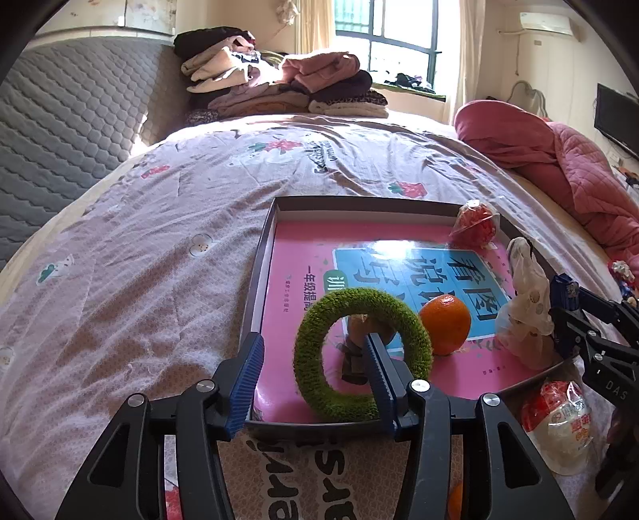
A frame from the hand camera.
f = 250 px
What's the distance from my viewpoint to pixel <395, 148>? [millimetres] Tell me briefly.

497 millimeters, roughly.

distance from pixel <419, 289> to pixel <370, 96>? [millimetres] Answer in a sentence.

That's roughly 1150 millimeters.

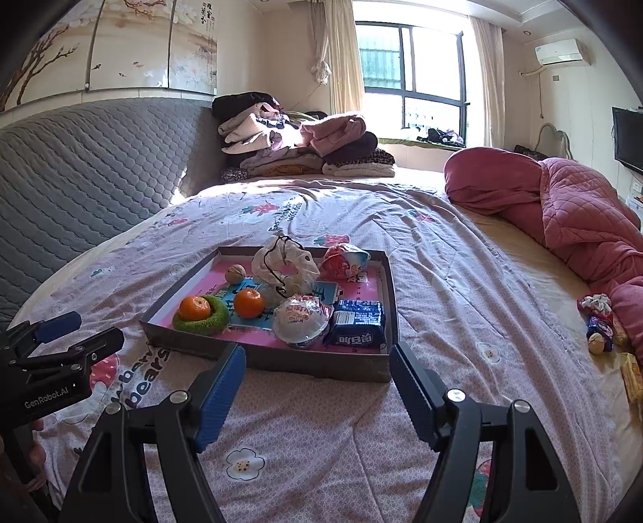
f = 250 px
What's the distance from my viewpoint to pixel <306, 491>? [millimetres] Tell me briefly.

129 millimeters, roughly.

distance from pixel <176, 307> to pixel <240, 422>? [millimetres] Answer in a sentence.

That's roughly 210 millimeters.

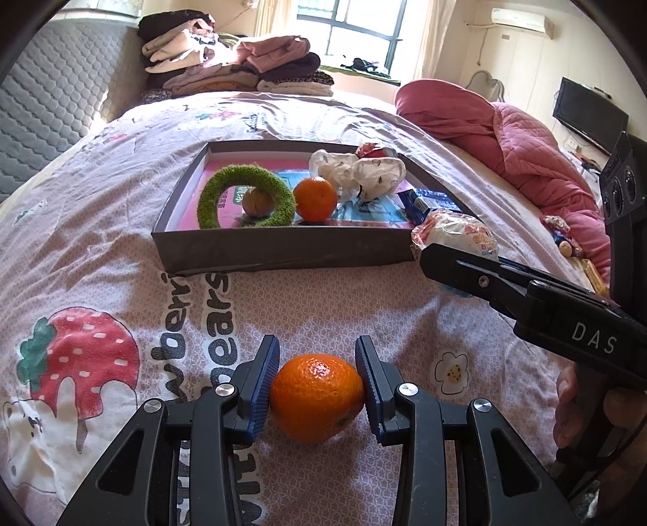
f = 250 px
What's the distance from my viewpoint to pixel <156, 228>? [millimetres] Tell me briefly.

142 millimeters, roughly.

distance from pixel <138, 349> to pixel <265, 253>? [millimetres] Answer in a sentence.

That's roughly 104 millimeters.

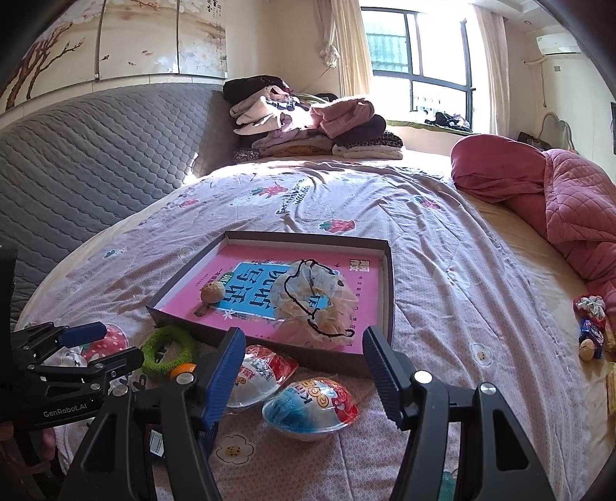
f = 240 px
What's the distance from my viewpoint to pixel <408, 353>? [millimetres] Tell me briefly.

220 millimeters, roughly.

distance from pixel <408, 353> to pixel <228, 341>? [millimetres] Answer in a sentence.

That's roughly 194 millimeters.

